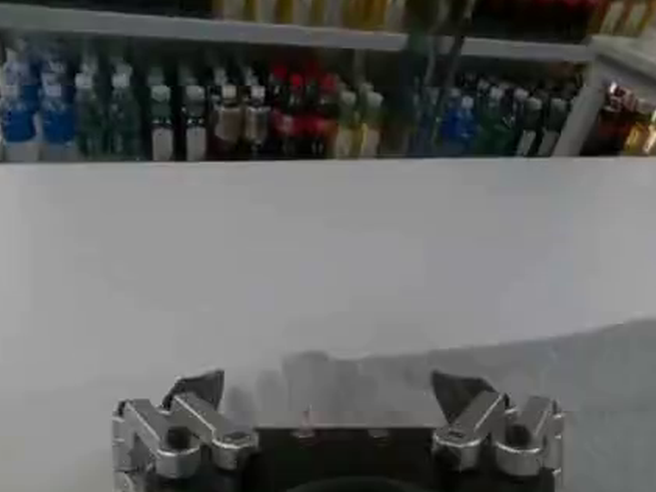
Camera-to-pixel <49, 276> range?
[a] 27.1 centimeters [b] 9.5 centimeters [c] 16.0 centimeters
[a]
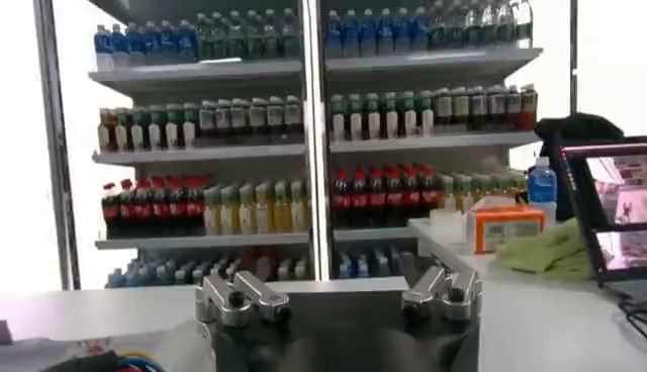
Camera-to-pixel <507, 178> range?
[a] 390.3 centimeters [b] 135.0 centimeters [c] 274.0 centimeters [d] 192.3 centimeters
[b]
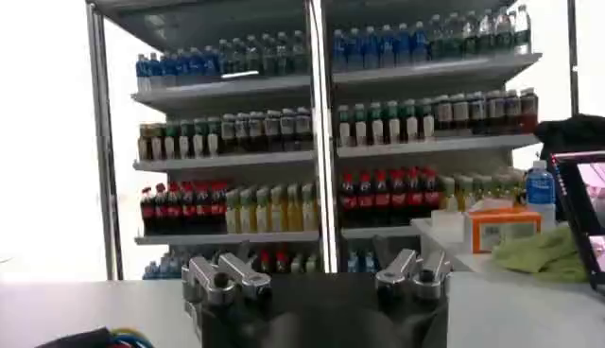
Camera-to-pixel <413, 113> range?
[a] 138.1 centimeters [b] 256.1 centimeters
[a]
